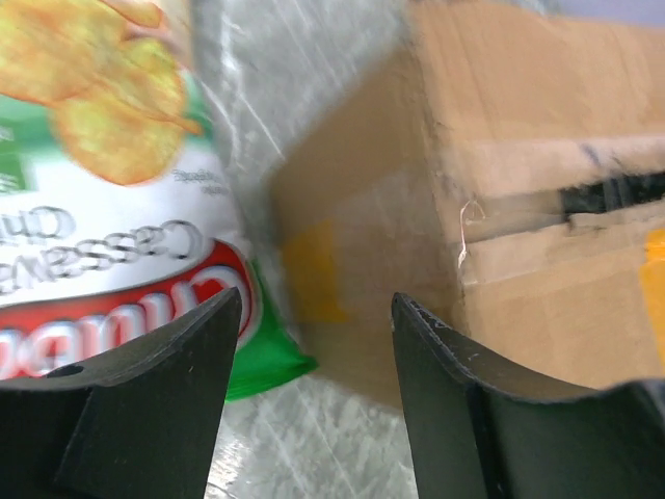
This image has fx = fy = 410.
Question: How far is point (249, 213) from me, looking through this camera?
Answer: 29 cm

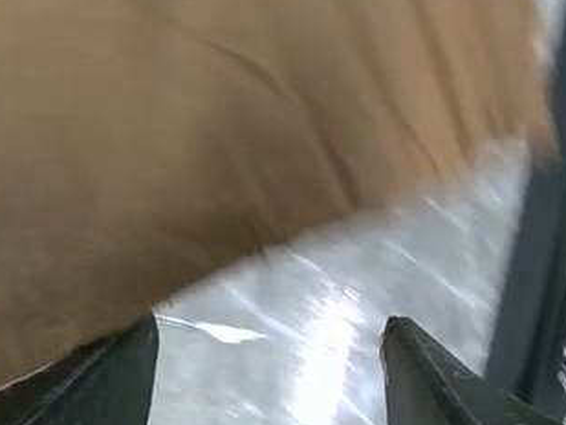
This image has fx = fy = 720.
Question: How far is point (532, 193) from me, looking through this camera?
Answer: 32 cm

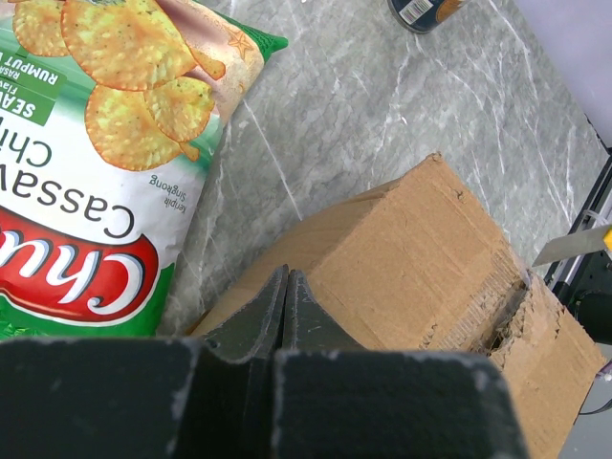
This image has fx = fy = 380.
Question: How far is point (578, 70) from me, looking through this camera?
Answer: 51 cm

